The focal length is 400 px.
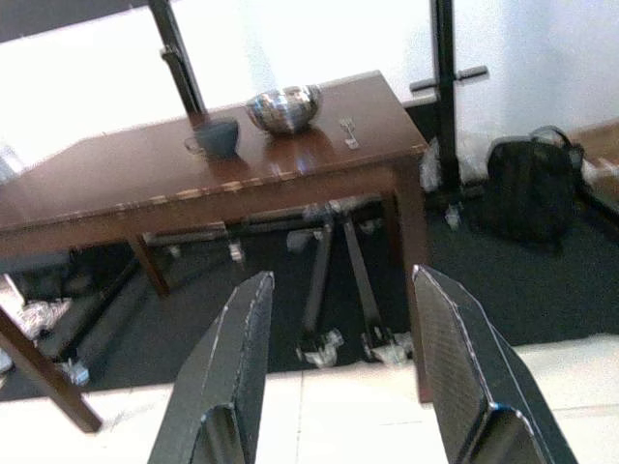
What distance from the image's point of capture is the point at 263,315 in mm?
95

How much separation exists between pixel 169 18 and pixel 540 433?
1.472 meters

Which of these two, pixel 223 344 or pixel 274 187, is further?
pixel 274 187

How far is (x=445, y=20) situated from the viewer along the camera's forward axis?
119.4cm

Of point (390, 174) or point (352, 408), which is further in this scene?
point (352, 408)

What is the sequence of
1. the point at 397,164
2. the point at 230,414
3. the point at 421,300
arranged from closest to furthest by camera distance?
the point at 230,414
the point at 421,300
the point at 397,164

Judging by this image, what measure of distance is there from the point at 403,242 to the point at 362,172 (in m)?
0.157

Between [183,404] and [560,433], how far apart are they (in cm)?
6.2

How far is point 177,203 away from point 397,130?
0.400m

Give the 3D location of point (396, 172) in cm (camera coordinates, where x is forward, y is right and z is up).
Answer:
(62.3, 13.1, 9.4)

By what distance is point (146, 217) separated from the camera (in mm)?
684

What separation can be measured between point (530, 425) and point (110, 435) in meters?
1.265

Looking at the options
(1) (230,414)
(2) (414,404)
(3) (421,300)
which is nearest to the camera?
(1) (230,414)

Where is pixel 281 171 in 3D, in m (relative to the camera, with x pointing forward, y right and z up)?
(0.638, -0.050, 0.098)

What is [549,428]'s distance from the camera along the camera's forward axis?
63 millimetres

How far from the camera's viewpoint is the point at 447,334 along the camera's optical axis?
87 millimetres

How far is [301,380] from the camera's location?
42.54 inches

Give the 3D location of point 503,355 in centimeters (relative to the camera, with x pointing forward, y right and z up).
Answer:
(7.4, 3.6, -2.3)

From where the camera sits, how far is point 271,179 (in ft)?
2.069

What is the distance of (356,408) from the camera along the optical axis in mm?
966

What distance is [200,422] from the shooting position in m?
0.065

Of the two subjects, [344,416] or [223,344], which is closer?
[223,344]

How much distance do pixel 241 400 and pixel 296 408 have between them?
1.028 metres
